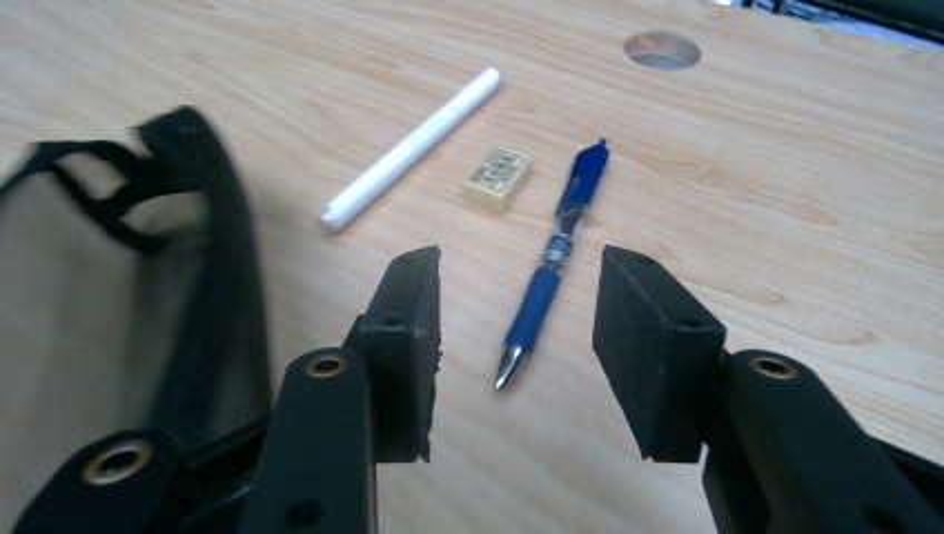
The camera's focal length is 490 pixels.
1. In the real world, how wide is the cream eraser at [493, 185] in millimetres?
22
